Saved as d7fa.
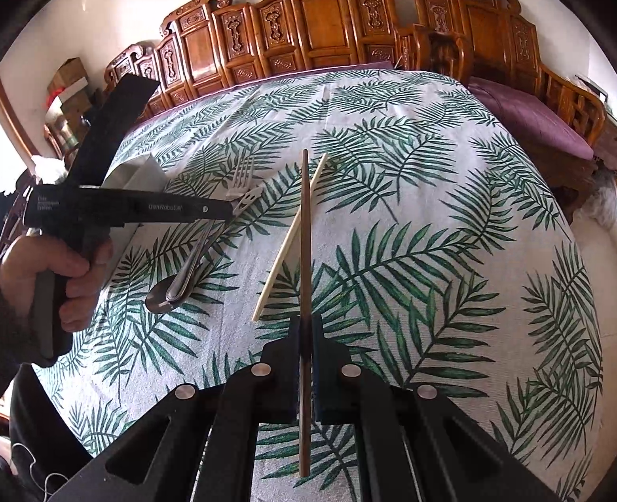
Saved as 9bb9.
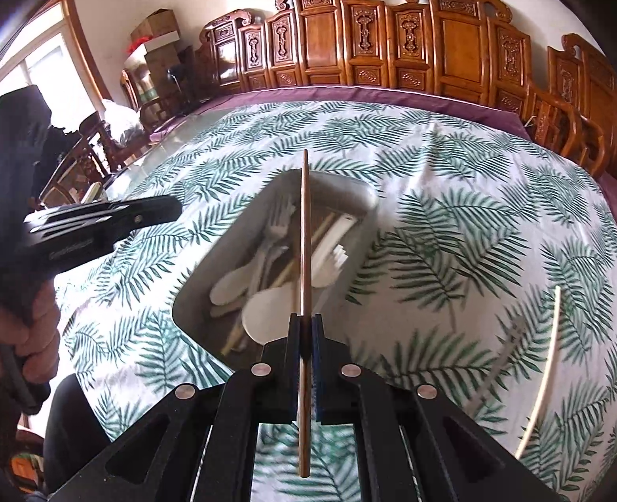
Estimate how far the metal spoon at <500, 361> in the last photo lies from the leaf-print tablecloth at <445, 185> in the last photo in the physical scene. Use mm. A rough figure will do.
approx. 238 millimeters
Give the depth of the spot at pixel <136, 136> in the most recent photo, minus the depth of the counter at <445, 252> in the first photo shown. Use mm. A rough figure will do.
1135 millimeters
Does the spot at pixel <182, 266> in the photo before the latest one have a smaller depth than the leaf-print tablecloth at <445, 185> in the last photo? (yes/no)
yes
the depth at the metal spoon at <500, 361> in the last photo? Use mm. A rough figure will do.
approx. 150 millimeters
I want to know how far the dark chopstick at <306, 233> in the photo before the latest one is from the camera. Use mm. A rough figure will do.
approx. 152 millimeters
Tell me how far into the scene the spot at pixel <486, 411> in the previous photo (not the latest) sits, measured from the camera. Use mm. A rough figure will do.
approx. 96 millimeters
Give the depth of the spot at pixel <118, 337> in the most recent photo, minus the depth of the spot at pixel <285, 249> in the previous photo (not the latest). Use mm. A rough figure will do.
41 millimeters
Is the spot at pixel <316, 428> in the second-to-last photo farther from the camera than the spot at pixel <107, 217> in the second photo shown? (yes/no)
yes
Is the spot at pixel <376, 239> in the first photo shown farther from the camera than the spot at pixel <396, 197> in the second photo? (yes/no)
no
